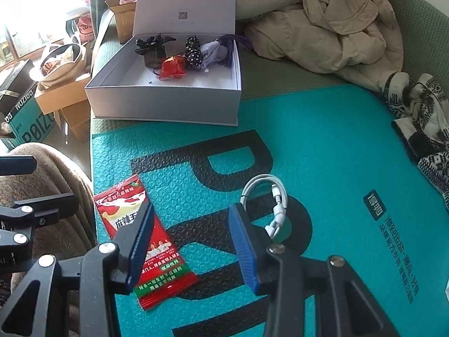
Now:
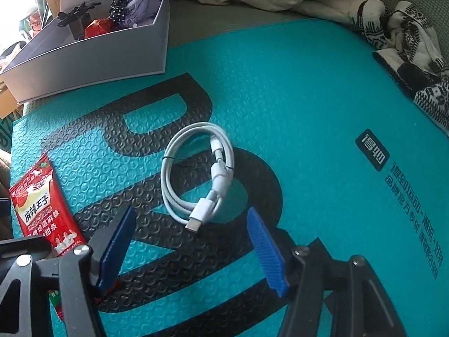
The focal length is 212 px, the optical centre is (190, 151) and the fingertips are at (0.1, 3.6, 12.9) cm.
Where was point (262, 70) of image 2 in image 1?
[307, 135]
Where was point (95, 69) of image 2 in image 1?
[182, 111]
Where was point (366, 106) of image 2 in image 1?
[377, 171]
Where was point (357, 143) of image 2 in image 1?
[364, 199]
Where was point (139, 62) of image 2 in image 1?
[220, 115]
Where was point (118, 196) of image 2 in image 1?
[207, 218]
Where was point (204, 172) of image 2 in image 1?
[266, 209]
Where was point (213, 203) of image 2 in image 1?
[274, 229]
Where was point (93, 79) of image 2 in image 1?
[177, 118]
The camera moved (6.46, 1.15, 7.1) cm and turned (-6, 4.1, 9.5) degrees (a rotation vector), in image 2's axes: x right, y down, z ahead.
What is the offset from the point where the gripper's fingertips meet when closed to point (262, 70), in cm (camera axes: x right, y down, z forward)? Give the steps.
In image 1: (307, 135)
Lens distortion: too large to triangulate
Estimated depth ≈ 21.5 cm
Right of the camera ≈ 8.0 cm
Down from the camera ≈ -9.1 cm
From the fingertips = (right, down, depth) − fingertips = (8.0, -9.1, 21.5) − (0.1, 3.6, 12.9) = (7.9, -12.7, 8.6) cm
Between the fingers? no
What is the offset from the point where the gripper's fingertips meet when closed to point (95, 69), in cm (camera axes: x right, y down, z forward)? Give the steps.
In image 1: (182, 111)
Lens distortion: too large to triangulate
Estimated depth ≈ 20.7 cm
Right of the camera ≈ -10.7 cm
Down from the camera ≈ -9.1 cm
From the fingertips = (right, down, depth) − fingertips = (-10.7, -9.1, 20.7) − (0.1, 3.6, 12.9) = (-10.8, -12.7, 7.8) cm
Between the fingers? no
